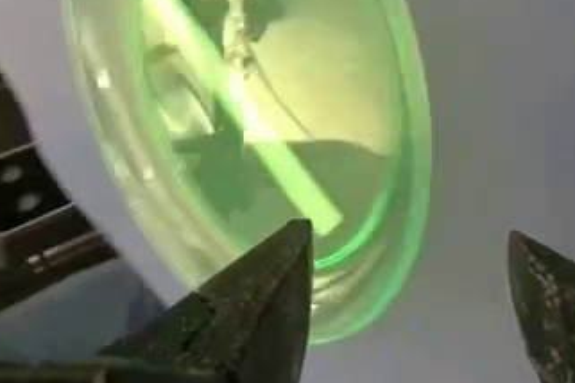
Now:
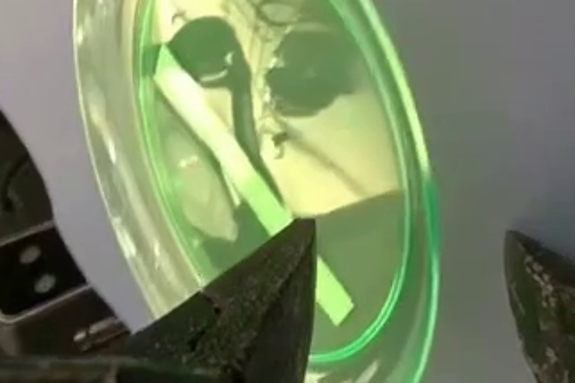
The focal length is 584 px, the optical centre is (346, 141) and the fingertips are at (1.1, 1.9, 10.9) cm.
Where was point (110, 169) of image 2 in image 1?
[101, 95]
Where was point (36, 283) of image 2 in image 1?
[20, 202]
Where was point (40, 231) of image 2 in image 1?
[20, 151]
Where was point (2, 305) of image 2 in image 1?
out of view
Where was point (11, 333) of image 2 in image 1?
out of view
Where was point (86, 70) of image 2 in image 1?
out of view
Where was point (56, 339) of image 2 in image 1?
[41, 251]
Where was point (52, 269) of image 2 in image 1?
[34, 188]
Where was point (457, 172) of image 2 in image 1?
[451, 113]
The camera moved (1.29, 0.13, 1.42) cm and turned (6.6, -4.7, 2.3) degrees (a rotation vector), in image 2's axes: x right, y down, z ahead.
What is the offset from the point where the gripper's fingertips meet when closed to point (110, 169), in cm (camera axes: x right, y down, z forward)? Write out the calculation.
Same point in image 1: (101, 95)
Lens distortion: small
Without the rotation = (101, 95) rotated by (-6.6, 4.7, -2.3) degrees = (156, 171)
Parallax in x = 156 − 110 = 46 px
Pixels from centre = 156 − 346 = -190 px
Depth = (focal length × move right − pixels from centre × move ahead) ÷ parallax = (584 × 1.29 − (-190) × 1.42) ÷ 46 = (753.36 − (-269.8)) ÷ 46 = 1023.16 ÷ 46 = 22.2 cm
Right of the camera = (x − centre x) × depth ÷ focal length = (110 − 346) × 22.2 ÷ 584 = -9.0 cm
Down from the camera = (y − centre y) × depth ÷ focal length = (169 − 141) × 22.2 ÷ 584 = 1.1 cm
Offset = (right, down, depth) − fingertips = (-9.0, 1.1, 22.2) − (1.1, 1.9, 10.9) = (-10.1, -0.8, 11.3) cm
Would closing now pinch that exact spot? no
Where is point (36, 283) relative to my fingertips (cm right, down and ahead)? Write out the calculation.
Same point in image 1: (20, 202)
Lens distortion: small
Without the rotation = (20, 202) rotated by (-6.6, 4.7, -2.3) degrees = (79, 279)
Parallax in x = 79 − 36 = 43 px
Pixels from centre = 79 − 346 = -267 px
Depth = (focal length × move right − pixels from centre × move ahead) ÷ parallax = (584 × 1.29 − (-267) × 1.42) ÷ 43 = (753.36 − (-379.14)) ÷ 43 = 1132.5 ÷ 43 = 26.3 cm
Right of the camera ≈ -14.1 cm
Down from the camera ≈ 6.5 cm
Offset = (right, down, depth) − fingertips = (-14.1, 6.5, 26.3) − (1.1, 1.9, 10.9) = (-15.2, 4.6, 15.4) cm
Would closing now pinch that exact spot? no
